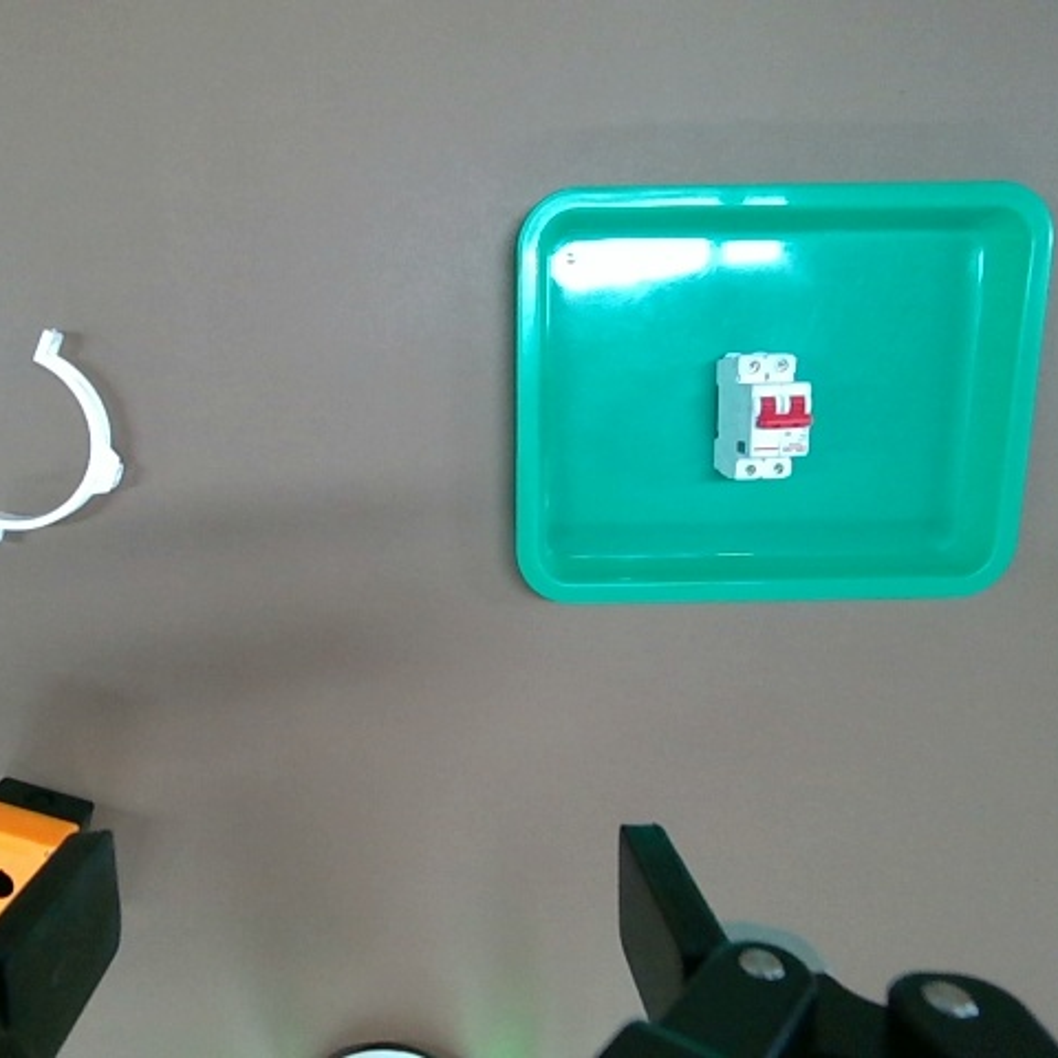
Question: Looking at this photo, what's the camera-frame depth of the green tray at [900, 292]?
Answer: 55.6 cm

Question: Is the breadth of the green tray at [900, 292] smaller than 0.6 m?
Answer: yep

